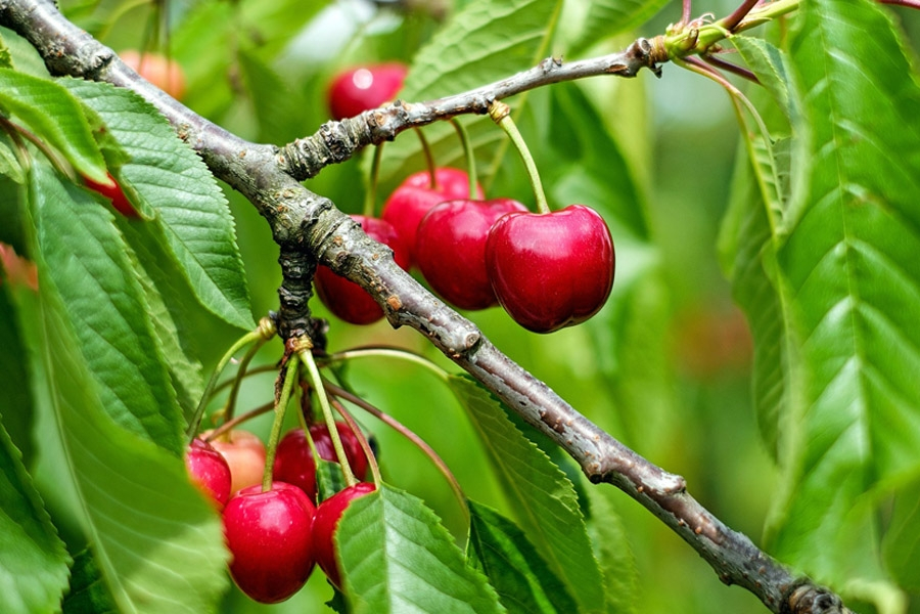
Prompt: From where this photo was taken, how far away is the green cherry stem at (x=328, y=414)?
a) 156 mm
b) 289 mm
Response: b) 289 mm

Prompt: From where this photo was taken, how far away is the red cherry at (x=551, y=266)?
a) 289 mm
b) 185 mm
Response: a) 289 mm

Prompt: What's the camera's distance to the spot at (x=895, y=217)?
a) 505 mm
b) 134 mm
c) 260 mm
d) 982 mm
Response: c) 260 mm

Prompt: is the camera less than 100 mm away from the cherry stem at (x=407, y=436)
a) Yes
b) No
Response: b) No

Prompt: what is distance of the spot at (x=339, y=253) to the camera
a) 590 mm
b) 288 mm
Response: b) 288 mm

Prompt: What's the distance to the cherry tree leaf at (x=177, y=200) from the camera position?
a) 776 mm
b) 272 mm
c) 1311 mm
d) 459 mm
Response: b) 272 mm

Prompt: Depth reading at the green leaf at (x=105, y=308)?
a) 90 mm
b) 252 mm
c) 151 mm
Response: b) 252 mm

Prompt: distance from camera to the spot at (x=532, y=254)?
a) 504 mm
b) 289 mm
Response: b) 289 mm

